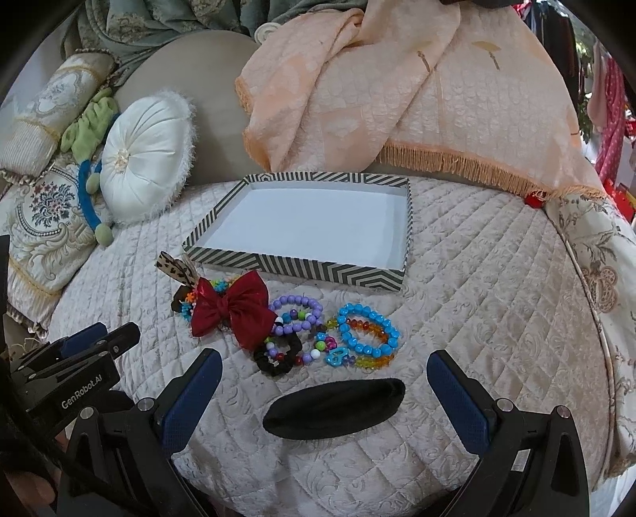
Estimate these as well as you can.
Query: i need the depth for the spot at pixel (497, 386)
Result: 0.182 meters
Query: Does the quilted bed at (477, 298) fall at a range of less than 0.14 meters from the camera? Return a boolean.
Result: False
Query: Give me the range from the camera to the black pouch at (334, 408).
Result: 0.163 meters
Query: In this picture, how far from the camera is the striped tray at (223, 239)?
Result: 0.388 meters
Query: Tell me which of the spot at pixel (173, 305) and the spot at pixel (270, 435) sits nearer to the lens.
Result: The spot at pixel (270, 435)
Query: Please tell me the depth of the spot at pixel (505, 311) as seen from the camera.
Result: 0.233 meters
